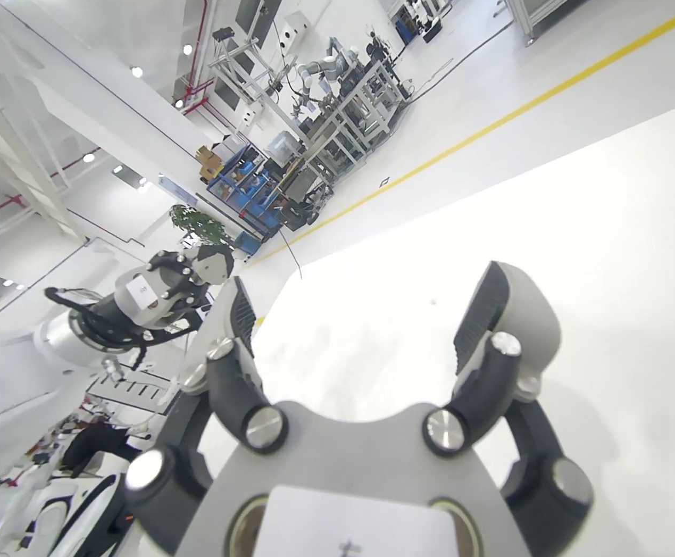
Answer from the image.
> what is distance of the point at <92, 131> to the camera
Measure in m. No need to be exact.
4.5 m.
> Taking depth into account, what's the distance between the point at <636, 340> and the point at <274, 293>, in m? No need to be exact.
3.0 m.
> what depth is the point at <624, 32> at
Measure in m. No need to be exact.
1.1 m.
